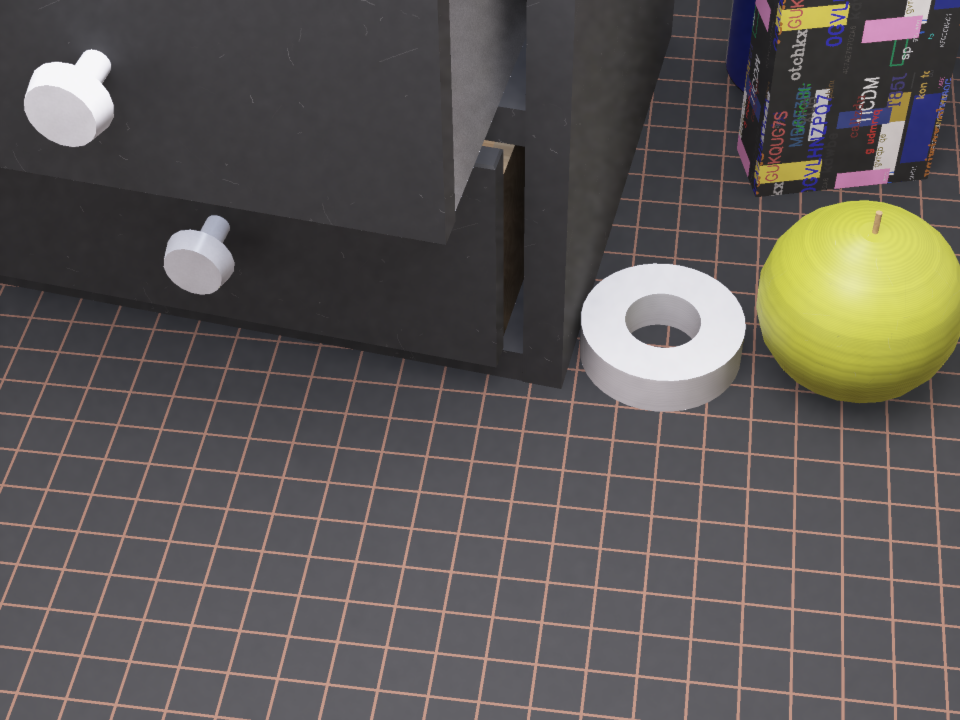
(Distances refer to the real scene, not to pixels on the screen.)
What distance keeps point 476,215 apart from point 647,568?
0.150 meters

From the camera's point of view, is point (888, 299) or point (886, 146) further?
point (886, 146)

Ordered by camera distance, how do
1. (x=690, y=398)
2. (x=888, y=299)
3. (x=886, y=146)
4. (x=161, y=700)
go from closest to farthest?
1. (x=161, y=700)
2. (x=888, y=299)
3. (x=690, y=398)
4. (x=886, y=146)

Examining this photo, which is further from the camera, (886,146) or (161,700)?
(886,146)

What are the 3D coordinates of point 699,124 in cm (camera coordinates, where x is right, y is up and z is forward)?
(10.7, 11.5, 83.6)

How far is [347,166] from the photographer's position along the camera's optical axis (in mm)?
551

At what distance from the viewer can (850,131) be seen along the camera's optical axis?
2.548 feet

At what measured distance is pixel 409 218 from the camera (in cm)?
56.1

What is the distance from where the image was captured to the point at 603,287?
73.2 cm

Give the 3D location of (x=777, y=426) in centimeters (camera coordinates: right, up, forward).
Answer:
(12.2, -2.7, 70.3)

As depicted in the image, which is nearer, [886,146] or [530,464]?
[530,464]

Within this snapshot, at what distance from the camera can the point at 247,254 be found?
27.22 inches

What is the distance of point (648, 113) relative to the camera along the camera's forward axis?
842 mm

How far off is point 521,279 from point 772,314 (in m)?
0.113

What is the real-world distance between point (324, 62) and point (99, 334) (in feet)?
0.861

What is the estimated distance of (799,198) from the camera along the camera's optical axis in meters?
0.798

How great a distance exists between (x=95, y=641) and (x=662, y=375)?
24.6cm

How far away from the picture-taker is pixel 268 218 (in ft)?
2.208

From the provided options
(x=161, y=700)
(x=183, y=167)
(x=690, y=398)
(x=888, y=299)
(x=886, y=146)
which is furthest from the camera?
(x=886, y=146)

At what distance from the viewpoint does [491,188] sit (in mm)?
631

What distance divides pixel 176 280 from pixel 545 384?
6.29 inches

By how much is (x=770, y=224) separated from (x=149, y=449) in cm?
29.9

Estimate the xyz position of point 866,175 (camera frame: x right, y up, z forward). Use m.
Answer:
(0.180, 0.086, 0.798)
